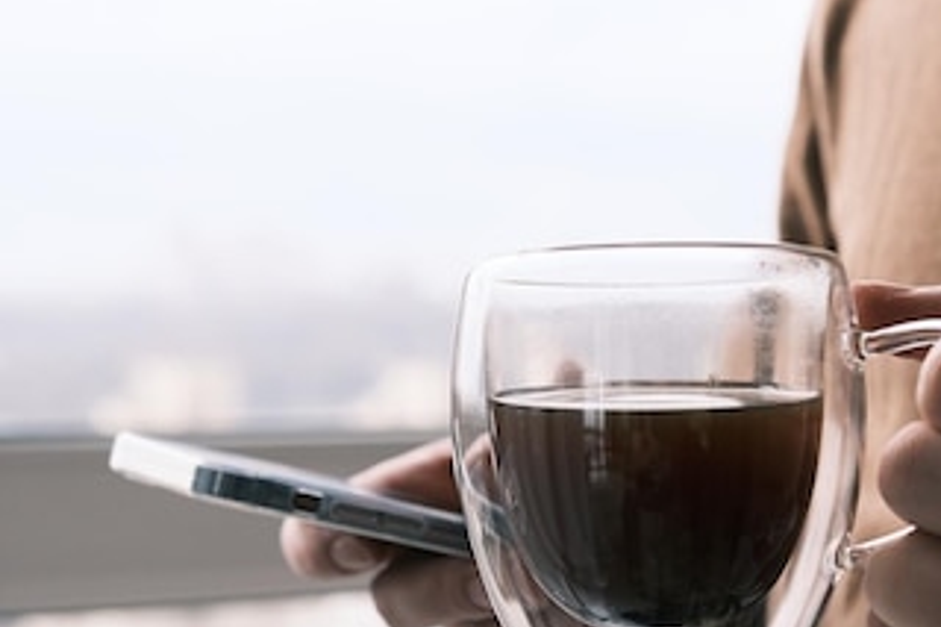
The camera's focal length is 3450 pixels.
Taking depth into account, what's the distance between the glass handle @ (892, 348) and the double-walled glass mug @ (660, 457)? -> 61 millimetres
